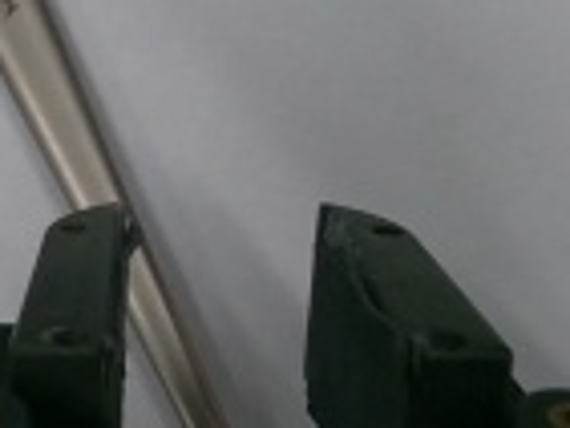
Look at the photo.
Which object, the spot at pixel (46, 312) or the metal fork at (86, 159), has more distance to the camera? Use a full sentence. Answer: Between the metal fork at (86, 159) and the spot at pixel (46, 312), the one that lies farther from the camera is the metal fork at (86, 159).
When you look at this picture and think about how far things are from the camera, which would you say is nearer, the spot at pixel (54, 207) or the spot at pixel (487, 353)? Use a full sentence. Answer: From the camera's viewpoint, the closer of the spot at pixel (54, 207) and the spot at pixel (487, 353) is the spot at pixel (487, 353).
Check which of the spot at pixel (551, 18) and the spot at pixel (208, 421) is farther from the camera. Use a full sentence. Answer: Between the spot at pixel (551, 18) and the spot at pixel (208, 421), the object deeper in the scene is the spot at pixel (551, 18).
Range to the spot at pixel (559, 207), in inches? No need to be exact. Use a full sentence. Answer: The distance from the camera to the spot at pixel (559, 207) is 6 inches.
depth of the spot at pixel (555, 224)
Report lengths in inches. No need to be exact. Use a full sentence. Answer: Seen from the camera, the spot at pixel (555, 224) lies at a depth of 6 inches.
